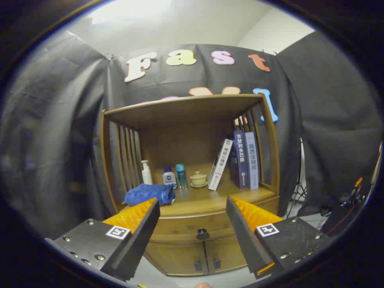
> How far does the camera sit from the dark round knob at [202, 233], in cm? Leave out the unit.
30.0
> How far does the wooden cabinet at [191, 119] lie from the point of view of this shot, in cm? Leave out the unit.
61.8
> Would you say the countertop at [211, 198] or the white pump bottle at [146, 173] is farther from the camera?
white pump bottle
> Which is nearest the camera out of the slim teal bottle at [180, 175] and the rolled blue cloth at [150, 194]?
rolled blue cloth
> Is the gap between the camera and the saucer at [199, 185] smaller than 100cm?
yep
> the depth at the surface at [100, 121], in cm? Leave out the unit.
70.7
